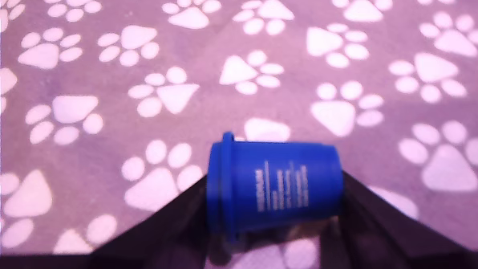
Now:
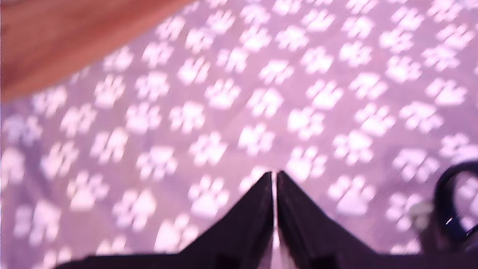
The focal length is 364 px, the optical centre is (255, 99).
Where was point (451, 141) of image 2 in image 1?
out of view
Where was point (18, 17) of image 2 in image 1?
out of view
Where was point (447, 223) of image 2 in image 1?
out of view
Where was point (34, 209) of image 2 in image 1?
out of view
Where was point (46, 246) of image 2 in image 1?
out of view
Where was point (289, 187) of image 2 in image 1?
on the gripper
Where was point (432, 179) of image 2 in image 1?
out of view
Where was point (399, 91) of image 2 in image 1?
out of view
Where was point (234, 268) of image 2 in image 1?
on the gripper
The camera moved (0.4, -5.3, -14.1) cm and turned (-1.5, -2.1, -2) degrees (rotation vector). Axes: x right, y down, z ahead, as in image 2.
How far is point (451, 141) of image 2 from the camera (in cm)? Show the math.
Same point in image 1: out of view, so can't triangulate
Depth by eye ≈ 31.0 cm
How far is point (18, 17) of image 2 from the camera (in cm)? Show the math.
Same point in image 1: out of view, so can't triangulate
Depth by eye ≈ 43.5 cm
